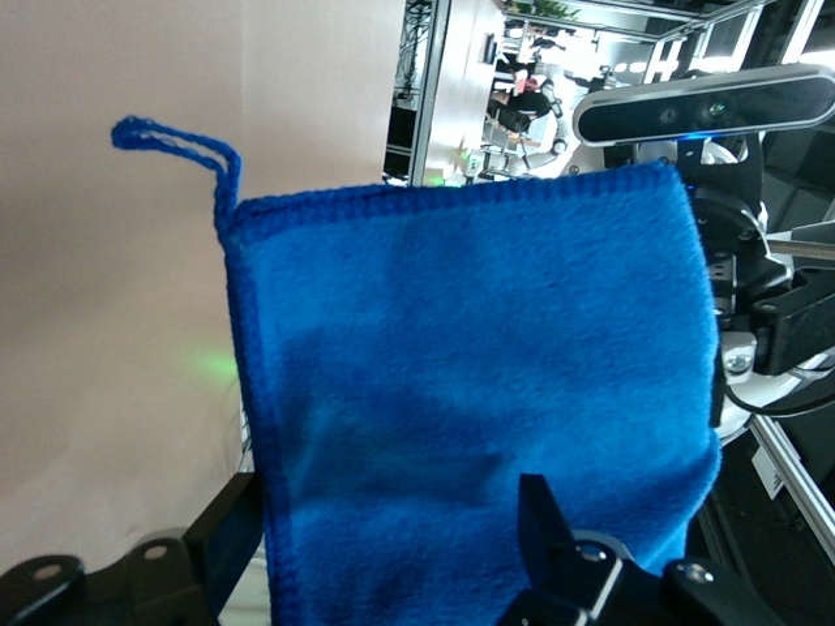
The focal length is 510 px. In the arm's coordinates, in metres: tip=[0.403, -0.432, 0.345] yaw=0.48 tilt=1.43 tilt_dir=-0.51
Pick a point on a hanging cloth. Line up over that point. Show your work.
Hanging cloth: at (470, 367)
Where the gripper would land: left of the image
Offset right in the image ≈ 0.040 m
Offset up in the image ≈ 0.034 m
Image right, in the arm's axes = (cos(yaw), sin(yaw)) = (cos(0.48), sin(0.48)) = (0.887, 0.462)
Image up, in the arm's axes = (-sin(yaw), cos(yaw)) = (-0.462, 0.887)
Move = offset right · image right + offset up · image up = 0.040 · (0.887, 0.462) + 0.034 · (-0.462, 0.887) = (0.020, 0.049) m
Target = tip + move = (0.403, -0.432) + (0.020, 0.049) = (0.423, -0.383) m
Length of the move = √(0.020² + 0.049²) = 0.053 m
Lined up before the move (within 0.02 m)? 0.053 ≥ 0.02, so no
